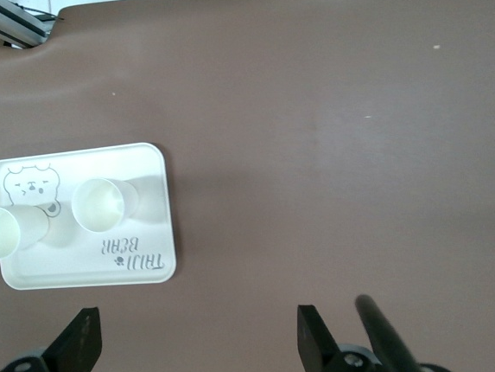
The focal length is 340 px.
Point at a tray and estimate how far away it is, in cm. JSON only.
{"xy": [133, 253], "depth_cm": 53.7}
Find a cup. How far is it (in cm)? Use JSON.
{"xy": [4, 230], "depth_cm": 51.0}
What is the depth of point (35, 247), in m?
0.56
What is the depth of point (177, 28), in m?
0.50
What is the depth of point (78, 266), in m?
0.55
